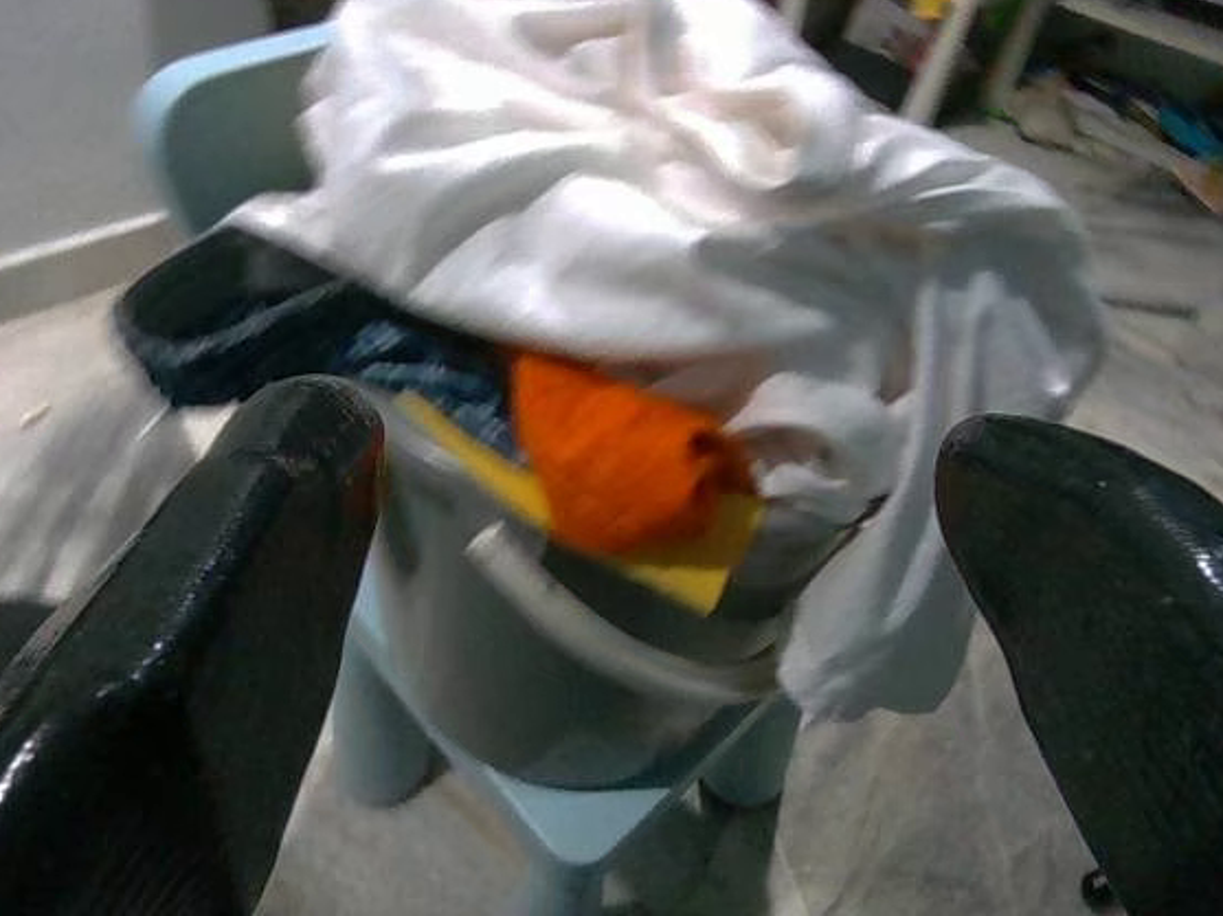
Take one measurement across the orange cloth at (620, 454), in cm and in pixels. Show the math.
True size ≈ 5.5 cm
Endpoints: (584, 548), (645, 392)
Size in the image = sqrt((645 - 584)^2 + (548 - 392)^2) = 168 px
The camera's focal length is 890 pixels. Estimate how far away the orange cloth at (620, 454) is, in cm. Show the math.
Depth = focal length * true size / size in the image = 890 * 5.5 / 168 = 29.1 cm
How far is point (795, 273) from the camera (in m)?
0.283
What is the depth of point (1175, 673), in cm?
6.4
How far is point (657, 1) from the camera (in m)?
0.337
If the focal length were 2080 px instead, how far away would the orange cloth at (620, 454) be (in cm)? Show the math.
Depth = focal length * true size / size in the image = 2080 * 5.5 / 168 = 68.1 cm
